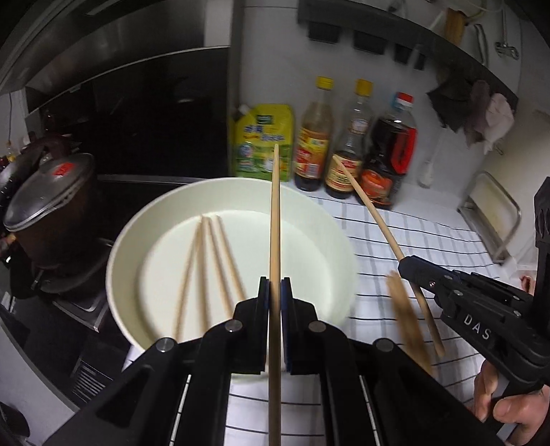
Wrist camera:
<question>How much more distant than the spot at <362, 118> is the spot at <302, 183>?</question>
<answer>From the viewpoint, the spot at <302, 183> is farther than the spot at <362, 118> by approximately 4.7 inches.</answer>
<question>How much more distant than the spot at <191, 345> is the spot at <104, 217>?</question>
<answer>From the viewpoint, the spot at <104, 217> is farther than the spot at <191, 345> by approximately 7.9 inches.</answer>
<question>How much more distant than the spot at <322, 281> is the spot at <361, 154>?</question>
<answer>From the viewpoint, the spot at <361, 154> is farther than the spot at <322, 281> by approximately 5.2 inches.</answer>
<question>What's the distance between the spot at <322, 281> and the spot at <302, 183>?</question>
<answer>Between the spot at <322, 281> and the spot at <302, 183>, the distance is 9.9 inches.</answer>
